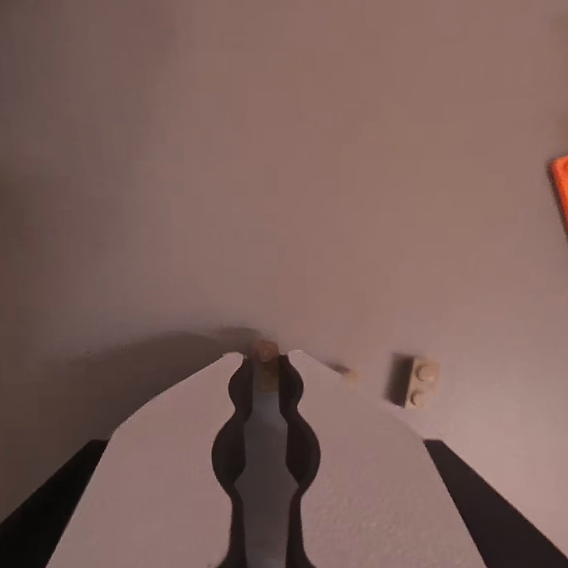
1. I'd like the distance from the camera to the surface at column 342, row 292. Reply in plain English.
6.4 inches or so.
2. Please tell me the depth of the surface at column 359, row 84 as seen from the camera. Reply in plain English.
That's 6.8 inches.
3. Please tell me the depth of the surface at column 335, row 137 as seen from the camera. Reply in plain English.
6.7 inches, roughly.
4. Who's farther from the camera here, the surface at column 539, row 346 or the surface at column 169, row 473? Reply in plain English.
The surface at column 539, row 346 is the farther one.
5. Would the surface at column 522, row 250 be more than 4 inches from the camera in this shot? Write 1 for yes and 0 for no.
1
